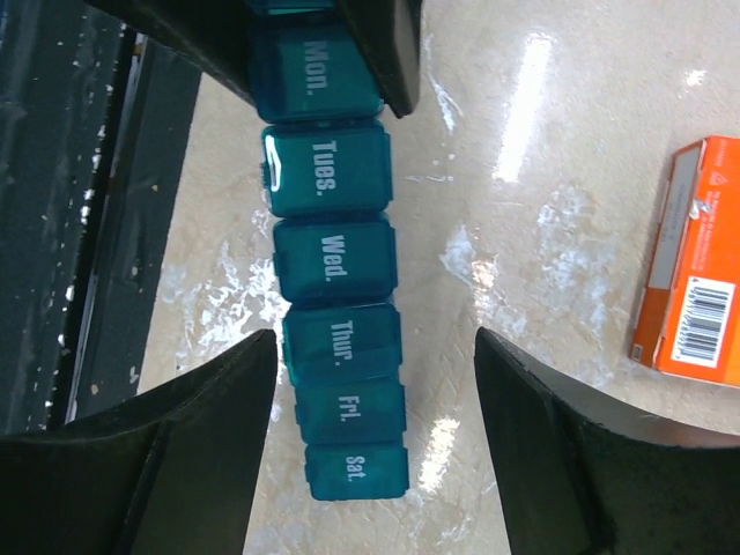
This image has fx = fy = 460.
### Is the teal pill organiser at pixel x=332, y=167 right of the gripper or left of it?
Left.

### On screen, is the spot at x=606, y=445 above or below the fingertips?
Below.

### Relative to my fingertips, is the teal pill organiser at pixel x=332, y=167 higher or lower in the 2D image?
Higher.

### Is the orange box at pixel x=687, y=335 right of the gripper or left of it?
Right.

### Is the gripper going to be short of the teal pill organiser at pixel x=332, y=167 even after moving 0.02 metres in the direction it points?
Yep.

